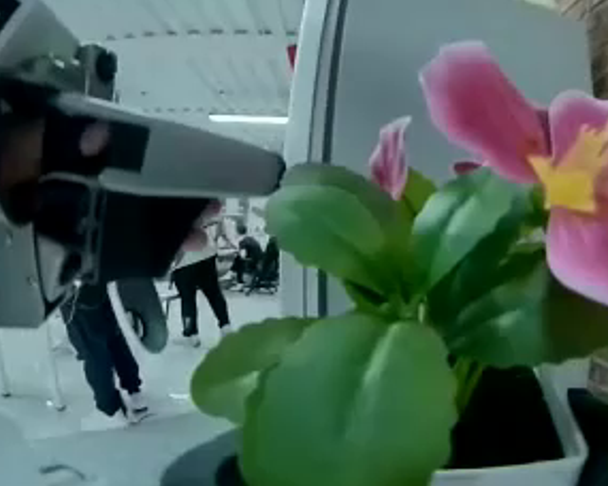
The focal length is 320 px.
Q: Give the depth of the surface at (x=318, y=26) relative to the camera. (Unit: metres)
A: 0.450
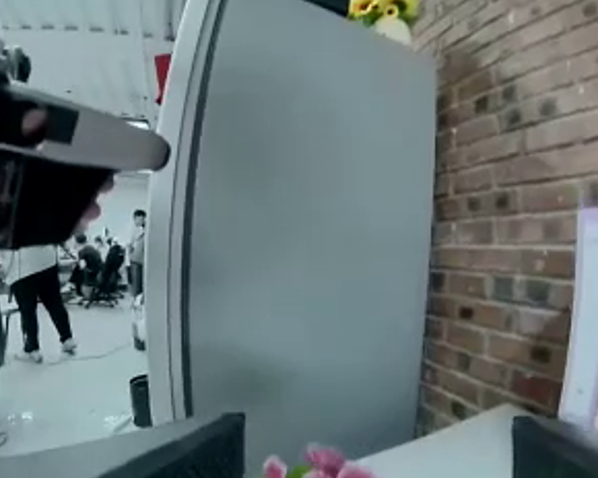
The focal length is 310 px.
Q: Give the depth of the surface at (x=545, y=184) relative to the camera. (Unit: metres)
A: 0.456
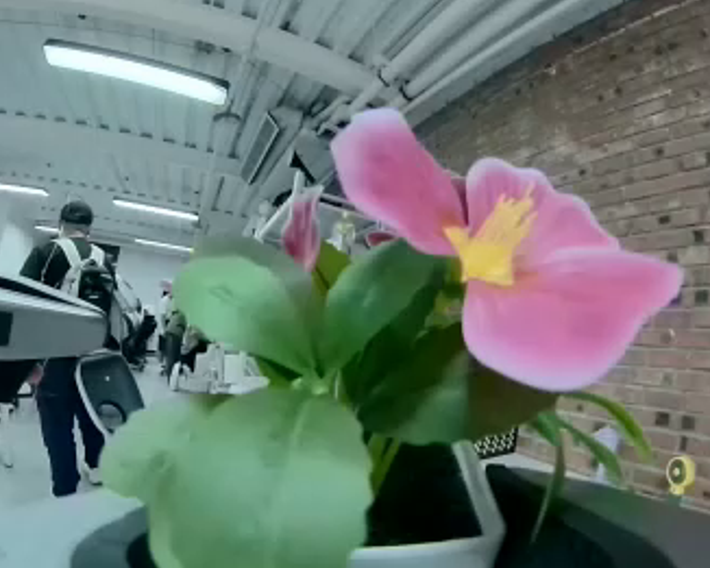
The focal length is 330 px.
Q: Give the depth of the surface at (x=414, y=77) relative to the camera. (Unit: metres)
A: 1.686
